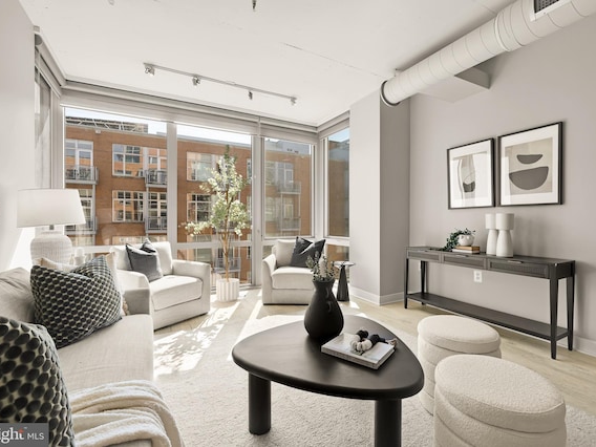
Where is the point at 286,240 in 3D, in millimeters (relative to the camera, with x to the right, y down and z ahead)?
(-159, 260, 4591)

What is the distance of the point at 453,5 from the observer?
235 centimetres

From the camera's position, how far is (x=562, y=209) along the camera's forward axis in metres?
2.57

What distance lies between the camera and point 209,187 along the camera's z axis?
4637mm

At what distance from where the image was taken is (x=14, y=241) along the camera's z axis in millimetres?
2379

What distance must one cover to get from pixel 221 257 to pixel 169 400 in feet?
9.58

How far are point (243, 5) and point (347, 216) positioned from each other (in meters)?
3.21

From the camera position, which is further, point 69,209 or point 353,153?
point 353,153

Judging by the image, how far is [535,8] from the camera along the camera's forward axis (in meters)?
1.98

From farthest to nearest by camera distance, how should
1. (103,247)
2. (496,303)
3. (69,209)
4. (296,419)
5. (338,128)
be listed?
(338,128) → (103,247) → (496,303) → (69,209) → (296,419)

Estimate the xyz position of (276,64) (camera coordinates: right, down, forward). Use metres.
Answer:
(-0.23, -1.74, 3.32)

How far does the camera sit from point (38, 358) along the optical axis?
790 mm

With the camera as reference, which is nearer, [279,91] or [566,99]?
[566,99]

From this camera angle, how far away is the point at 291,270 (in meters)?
4.06

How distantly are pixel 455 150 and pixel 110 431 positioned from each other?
12.6 ft

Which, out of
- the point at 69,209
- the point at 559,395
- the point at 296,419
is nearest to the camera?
the point at 559,395

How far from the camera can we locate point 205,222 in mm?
4267

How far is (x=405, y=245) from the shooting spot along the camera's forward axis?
13.5 feet

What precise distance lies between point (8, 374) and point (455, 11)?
10.9 feet

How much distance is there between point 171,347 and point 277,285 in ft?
4.92

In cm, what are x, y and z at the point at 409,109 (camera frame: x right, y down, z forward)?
(156, -158, 414)

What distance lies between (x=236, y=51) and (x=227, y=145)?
1848mm
